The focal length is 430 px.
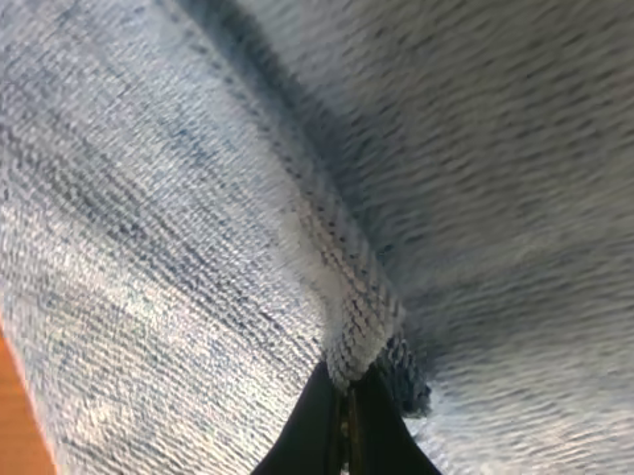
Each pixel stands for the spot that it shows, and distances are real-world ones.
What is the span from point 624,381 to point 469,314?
1.34 inches

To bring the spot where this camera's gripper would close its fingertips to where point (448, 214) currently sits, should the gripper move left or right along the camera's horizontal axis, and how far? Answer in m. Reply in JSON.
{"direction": "right", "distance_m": 0.021}

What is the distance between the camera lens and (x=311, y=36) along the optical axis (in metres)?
0.075

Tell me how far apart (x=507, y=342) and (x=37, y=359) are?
4.59 inches

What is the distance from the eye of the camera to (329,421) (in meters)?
0.067

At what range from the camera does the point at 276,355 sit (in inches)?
3.90

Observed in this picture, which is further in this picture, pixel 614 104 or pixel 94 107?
pixel 94 107

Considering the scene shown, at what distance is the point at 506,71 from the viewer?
7.0cm

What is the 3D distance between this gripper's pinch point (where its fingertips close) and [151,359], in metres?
0.048

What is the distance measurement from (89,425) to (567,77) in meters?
0.139

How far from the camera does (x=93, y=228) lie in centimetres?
9.6

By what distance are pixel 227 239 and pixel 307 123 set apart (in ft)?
0.098

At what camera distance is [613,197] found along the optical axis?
0.241ft

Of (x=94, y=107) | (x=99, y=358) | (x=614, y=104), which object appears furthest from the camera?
(x=99, y=358)

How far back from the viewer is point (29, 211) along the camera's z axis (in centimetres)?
9.8

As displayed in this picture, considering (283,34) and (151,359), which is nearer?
(283,34)

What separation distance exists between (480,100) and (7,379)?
0.142 metres

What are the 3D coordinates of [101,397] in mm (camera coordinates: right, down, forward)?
(-57, 42, 115)

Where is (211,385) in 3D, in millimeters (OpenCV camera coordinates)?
(-25, 36, 106)

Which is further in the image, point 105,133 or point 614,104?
point 105,133

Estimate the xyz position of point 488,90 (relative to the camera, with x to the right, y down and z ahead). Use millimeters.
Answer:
(29, -25, 72)

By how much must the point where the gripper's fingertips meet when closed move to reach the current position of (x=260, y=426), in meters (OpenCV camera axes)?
(-0.018, 0.012, 0.011)

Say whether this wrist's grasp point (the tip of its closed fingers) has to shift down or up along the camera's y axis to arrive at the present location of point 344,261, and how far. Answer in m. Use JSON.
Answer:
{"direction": "up", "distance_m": 0.029}

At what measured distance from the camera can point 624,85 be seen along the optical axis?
0.067 meters

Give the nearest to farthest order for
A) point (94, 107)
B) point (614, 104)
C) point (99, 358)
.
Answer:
point (614, 104) < point (94, 107) < point (99, 358)

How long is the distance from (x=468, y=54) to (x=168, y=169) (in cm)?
6.1

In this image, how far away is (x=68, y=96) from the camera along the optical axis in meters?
0.089
